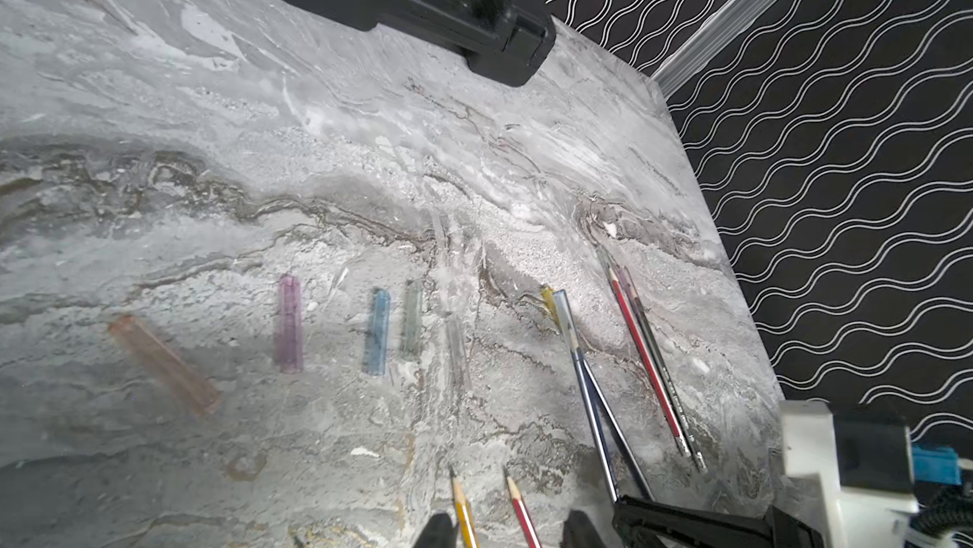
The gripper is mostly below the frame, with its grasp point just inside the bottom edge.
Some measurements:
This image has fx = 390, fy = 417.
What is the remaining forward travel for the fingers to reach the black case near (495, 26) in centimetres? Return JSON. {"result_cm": 33.4}
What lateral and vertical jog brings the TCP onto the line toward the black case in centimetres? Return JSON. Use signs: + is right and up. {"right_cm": -1.3, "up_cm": 14.5}
